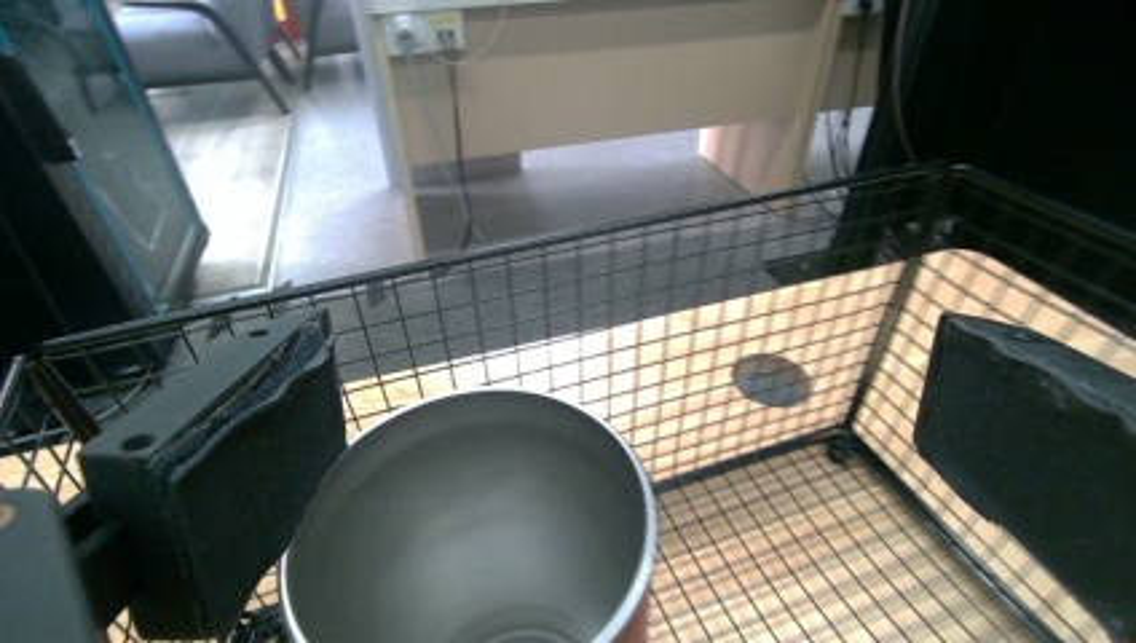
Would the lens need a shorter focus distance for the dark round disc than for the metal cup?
no
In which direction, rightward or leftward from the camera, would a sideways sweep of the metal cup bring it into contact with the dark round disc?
rightward
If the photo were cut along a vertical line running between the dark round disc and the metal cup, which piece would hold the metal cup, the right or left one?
left
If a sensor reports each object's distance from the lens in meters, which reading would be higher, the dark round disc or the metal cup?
the dark round disc
